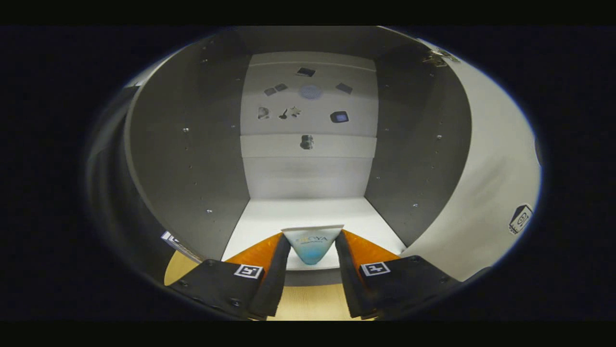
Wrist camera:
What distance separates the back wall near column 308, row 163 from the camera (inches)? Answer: 17.6 inches
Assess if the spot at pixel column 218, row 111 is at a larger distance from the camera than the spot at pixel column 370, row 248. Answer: yes
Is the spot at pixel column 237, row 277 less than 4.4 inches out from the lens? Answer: yes
